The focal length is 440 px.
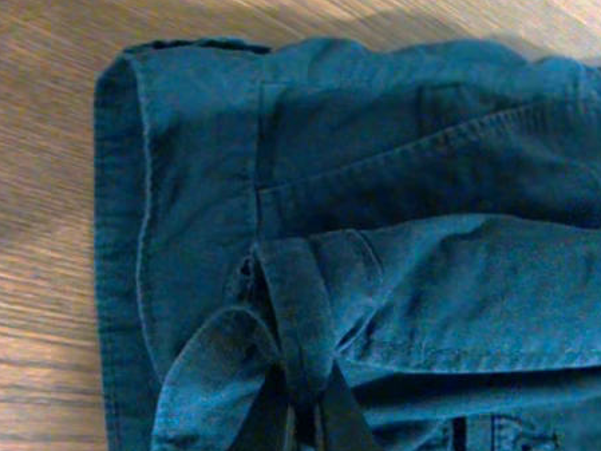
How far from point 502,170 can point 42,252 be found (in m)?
0.208

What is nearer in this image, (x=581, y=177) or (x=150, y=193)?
(x=150, y=193)

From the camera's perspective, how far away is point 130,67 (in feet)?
0.512

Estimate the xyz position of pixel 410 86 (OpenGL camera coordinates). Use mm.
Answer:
(52, 67, -206)

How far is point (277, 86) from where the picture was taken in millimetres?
179

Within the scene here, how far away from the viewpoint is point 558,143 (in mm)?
243

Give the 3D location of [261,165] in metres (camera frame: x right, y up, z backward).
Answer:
(-0.015, 0.024, -0.174)

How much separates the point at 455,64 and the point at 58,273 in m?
0.199

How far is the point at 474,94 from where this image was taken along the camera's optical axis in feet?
0.728

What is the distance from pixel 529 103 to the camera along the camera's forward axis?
236 millimetres

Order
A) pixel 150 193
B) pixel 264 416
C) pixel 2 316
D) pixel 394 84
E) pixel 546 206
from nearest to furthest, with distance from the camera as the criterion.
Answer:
pixel 264 416
pixel 2 316
pixel 150 193
pixel 394 84
pixel 546 206

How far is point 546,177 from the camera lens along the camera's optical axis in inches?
9.22

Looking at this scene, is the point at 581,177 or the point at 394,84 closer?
the point at 394,84

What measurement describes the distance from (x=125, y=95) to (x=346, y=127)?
90mm

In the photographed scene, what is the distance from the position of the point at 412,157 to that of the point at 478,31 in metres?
0.091

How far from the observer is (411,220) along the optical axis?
0.644 feet

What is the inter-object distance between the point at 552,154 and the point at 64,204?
241 mm

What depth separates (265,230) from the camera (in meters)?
0.169

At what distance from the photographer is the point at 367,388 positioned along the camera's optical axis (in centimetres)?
17.5

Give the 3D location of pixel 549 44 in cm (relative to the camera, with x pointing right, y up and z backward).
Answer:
(15.0, 10.9, -25.6)

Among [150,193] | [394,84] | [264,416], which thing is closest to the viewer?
[264,416]

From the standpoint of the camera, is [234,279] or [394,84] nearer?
[234,279]

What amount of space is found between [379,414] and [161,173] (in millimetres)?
127
